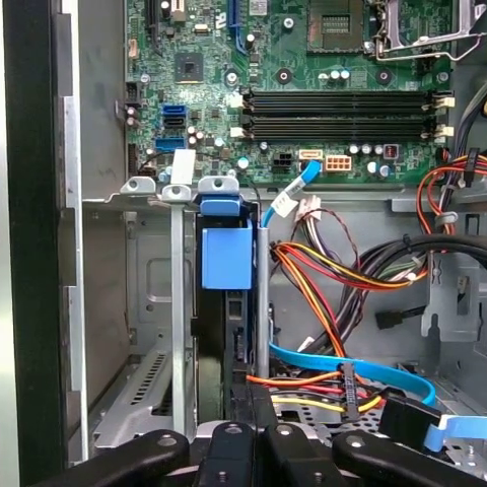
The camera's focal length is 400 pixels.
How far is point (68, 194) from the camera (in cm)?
16.2
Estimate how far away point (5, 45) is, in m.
0.152
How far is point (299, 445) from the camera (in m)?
0.103
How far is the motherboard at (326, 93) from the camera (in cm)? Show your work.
Real span: about 23.7 cm
Edges: (127, 93), (449, 93)
Span in pixels = 449 - 127 = 322 px
Distance = focal length * real span / span in pixels = 400 * 23.7 / 322 = 29.4 cm
